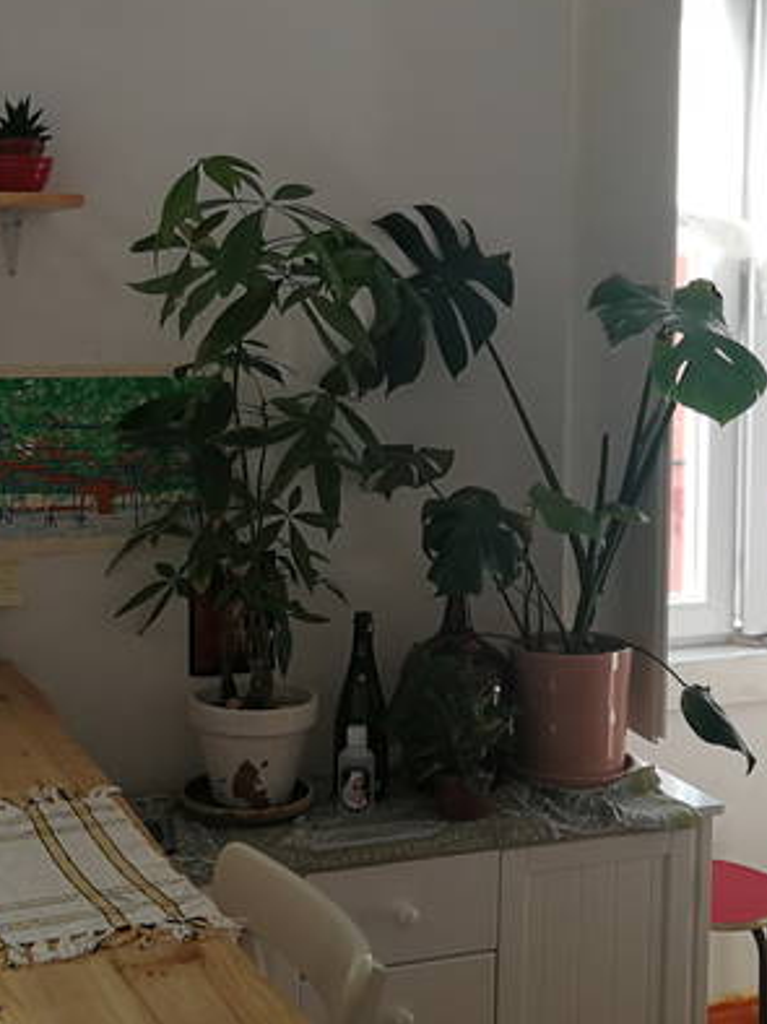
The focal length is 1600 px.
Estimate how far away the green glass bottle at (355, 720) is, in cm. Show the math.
Edges: (360, 610), (359, 806)
Physical span ≈ 29.8 cm
Span in the image = sqrt((360 - 359)^2 + (806 - 610)^2) = 196 px
Depth = focal length * physical span / span in the image = 1600 * 29.8 / 196 = 243.3 cm
